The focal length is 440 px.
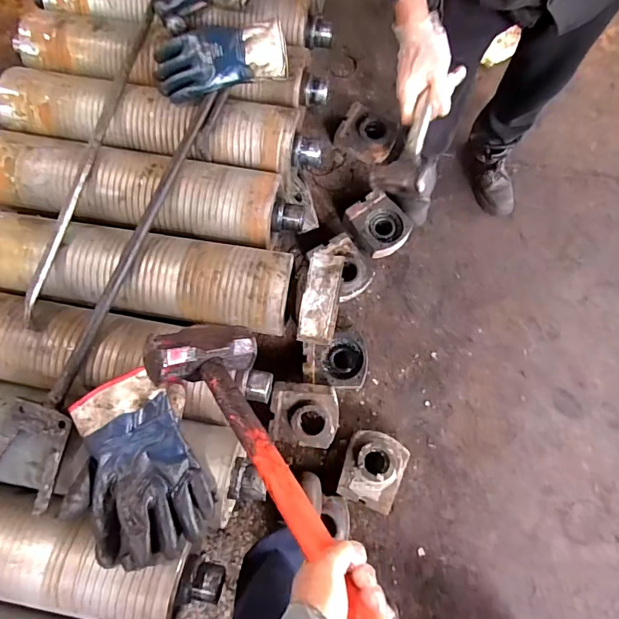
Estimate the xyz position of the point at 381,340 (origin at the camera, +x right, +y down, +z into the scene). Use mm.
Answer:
(214, 92, 1306)

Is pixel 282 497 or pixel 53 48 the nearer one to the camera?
pixel 282 497

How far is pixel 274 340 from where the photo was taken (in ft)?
4.317

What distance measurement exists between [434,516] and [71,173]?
118.2 cm

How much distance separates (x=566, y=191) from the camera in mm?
1452

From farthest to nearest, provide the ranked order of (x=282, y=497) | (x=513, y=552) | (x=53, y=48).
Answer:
(x=513, y=552)
(x=53, y=48)
(x=282, y=497)

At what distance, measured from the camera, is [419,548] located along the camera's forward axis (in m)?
1.163

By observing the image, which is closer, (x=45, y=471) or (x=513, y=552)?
(x=45, y=471)

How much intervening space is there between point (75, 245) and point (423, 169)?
0.591 m

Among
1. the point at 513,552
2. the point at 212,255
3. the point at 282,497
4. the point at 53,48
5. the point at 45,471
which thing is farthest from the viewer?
the point at 513,552

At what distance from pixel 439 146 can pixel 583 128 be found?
67.2cm

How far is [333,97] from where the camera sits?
159.6 cm

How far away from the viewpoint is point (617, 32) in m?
1.665

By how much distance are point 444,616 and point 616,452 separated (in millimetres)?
664

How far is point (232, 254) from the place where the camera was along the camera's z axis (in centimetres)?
78.3

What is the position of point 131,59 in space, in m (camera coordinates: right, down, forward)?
(-0.361, -0.508, 0.896)

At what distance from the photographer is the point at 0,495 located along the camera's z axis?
0.664 m

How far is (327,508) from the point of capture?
110.4 centimetres

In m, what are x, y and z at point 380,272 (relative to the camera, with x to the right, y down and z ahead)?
(0.221, -0.114, 1.377)

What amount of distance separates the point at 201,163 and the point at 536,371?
1.080 meters

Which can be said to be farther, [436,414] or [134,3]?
[436,414]

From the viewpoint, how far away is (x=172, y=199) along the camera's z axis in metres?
0.808

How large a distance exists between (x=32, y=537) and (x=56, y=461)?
0.361ft
